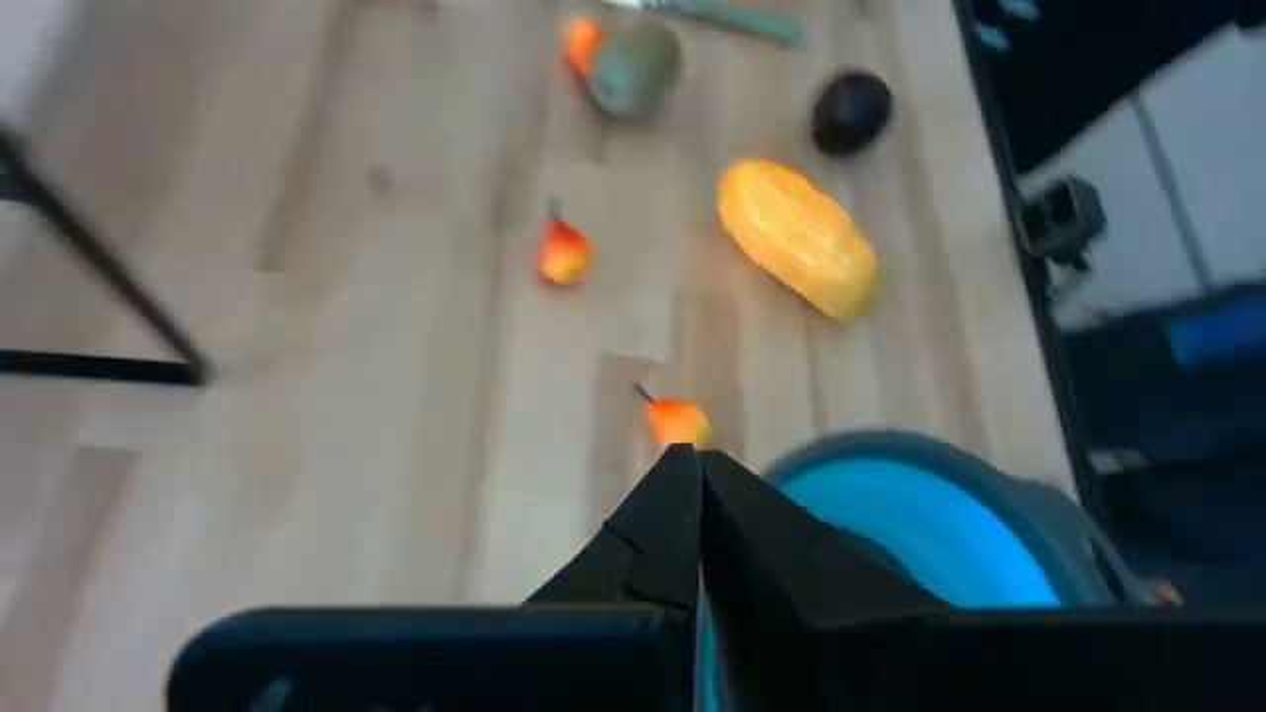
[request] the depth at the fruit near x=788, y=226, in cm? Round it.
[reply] Around 34 cm.
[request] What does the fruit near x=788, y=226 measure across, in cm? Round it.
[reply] Around 5 cm.
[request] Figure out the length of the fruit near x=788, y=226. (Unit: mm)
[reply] Around 104 mm.
